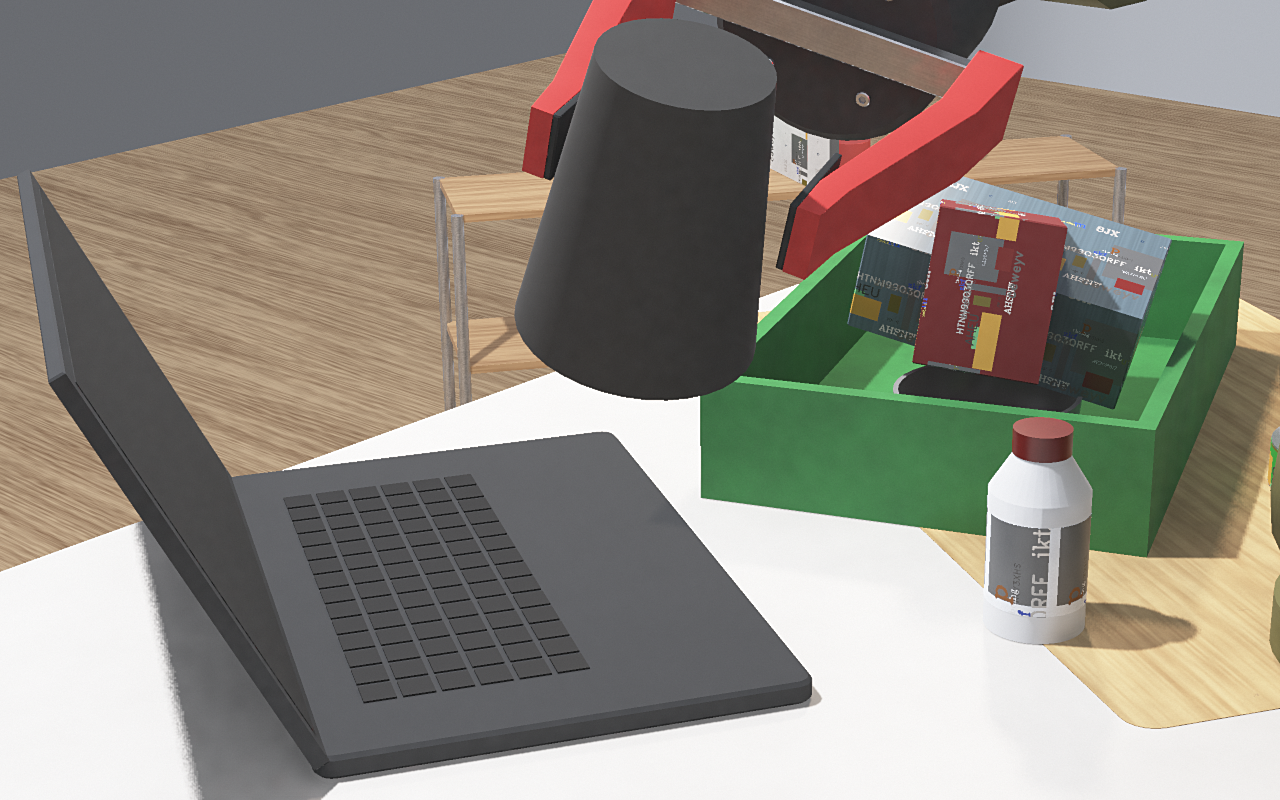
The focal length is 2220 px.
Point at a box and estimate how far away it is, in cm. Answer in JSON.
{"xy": [990, 291], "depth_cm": 127.0}
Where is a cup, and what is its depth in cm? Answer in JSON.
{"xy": [656, 216], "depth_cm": 57.8}
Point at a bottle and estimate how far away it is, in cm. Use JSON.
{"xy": [1037, 537], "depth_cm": 110.1}
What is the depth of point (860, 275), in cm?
132.7
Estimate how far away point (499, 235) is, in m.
5.217
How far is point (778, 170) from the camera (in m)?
2.412
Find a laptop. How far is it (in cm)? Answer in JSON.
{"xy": [415, 566], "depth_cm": 119.3}
